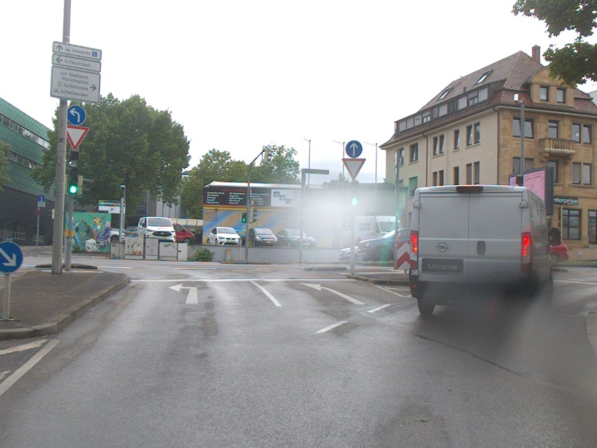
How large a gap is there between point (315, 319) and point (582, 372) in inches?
179

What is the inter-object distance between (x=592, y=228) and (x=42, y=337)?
190ft

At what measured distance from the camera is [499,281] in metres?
11.2

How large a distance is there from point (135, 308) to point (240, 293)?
3.45 m

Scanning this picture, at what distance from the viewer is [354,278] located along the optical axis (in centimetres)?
2040

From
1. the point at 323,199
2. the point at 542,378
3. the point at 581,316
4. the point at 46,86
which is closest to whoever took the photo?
the point at 542,378

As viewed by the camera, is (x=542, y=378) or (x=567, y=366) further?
(x=567, y=366)

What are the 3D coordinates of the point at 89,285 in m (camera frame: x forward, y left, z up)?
(14.68, 4.45, -1.24)

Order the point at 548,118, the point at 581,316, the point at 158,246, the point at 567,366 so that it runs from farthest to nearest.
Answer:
the point at 548,118 > the point at 158,246 > the point at 581,316 > the point at 567,366

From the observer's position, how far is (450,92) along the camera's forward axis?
69457mm

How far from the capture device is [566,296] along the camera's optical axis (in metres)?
16.1

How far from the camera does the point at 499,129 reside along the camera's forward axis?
183 ft

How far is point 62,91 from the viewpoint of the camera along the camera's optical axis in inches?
712

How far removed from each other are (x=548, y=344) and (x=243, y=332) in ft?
13.4

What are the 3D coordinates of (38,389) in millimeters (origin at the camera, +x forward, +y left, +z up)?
(6073, 2286, -1392)

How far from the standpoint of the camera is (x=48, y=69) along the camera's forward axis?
17.9m

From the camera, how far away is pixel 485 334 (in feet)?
35.7

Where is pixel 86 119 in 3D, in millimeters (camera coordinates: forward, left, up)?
(21480, 6562, 3094)

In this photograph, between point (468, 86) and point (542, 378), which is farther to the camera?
point (468, 86)

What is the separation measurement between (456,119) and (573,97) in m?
9.46

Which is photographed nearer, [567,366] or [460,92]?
[567,366]

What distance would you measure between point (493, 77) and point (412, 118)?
10.2 metres

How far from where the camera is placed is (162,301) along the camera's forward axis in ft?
43.1
